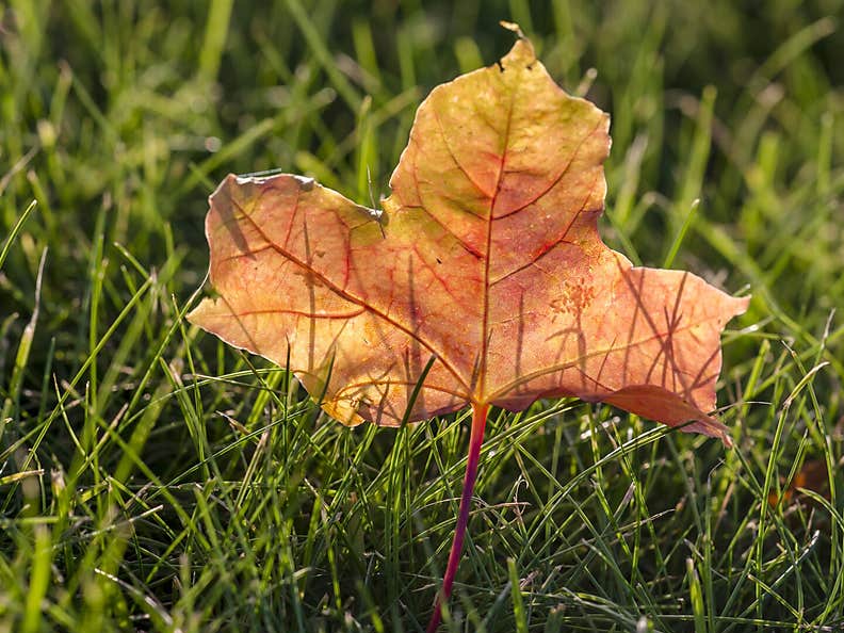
Camera-to-leaf stem at pixel (463, 518) range? Use inches. Round it.
Answer:
12 inches
Find the distance between the orange part of leaf at pixel (466, 273) and the camera. Use inches. Round it.
Answer:
12 inches
